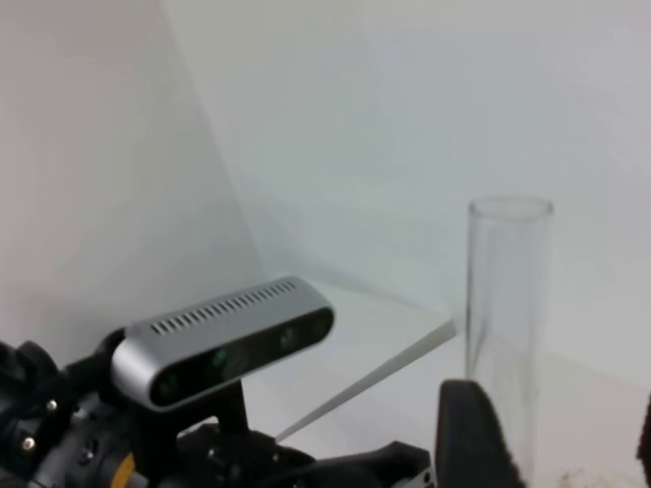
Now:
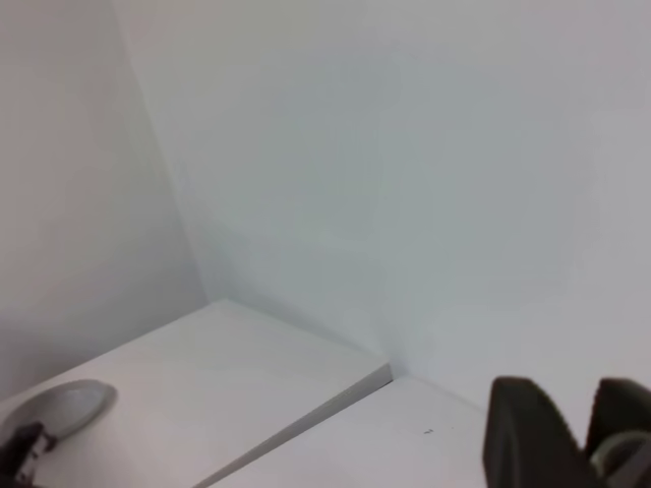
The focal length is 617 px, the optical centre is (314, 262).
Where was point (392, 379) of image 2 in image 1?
[455, 334]
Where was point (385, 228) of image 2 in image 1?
[441, 181]
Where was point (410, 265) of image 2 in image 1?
[469, 217]
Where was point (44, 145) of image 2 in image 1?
[107, 132]
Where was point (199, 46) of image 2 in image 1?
[250, 20]
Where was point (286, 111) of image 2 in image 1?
[338, 75]
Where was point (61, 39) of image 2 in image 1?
[117, 27]
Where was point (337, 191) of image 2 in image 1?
[392, 150]
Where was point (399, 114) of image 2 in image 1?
[452, 63]
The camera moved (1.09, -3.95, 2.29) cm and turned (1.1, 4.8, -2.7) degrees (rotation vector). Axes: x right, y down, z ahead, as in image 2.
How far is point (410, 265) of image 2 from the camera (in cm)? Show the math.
In image 1: (469, 217)
Lens distortion: small
Without the rotation = (469, 217) rotated by (-1.1, -4.8, 2.7) degrees = (417, 236)
Shift in y = 236 - 265 = -29 px
Pixels from centre = 236 - 262 = -26 px
Depth = (focal length * move down - pixels from centre * move ahead) / shift = (617 * (-3.95) - (-26) * 2.29) / (-29) = (-2437.15 - (-59.54)) / (-29) = -2377.61 / (-29) = 82.0 cm
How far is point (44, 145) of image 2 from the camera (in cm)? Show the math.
In image 1: (107, 132)
Lens distortion: small
Without the rotation = (107, 132) rotated by (-1.1, -4.8, 2.7) degrees = (55, 129)
Shift in y = 129 - 145 = -16 px
Pixels from centre = 129 - 262 = -133 px
Depth = (focal length * move down - pixels from centre * move ahead) / shift = (617 * (-3.95) - (-133) * 2.29) / (-16) = (-2437.15 - (-304.57)) / (-16) = -2132.58 / (-16) = 133.3 cm
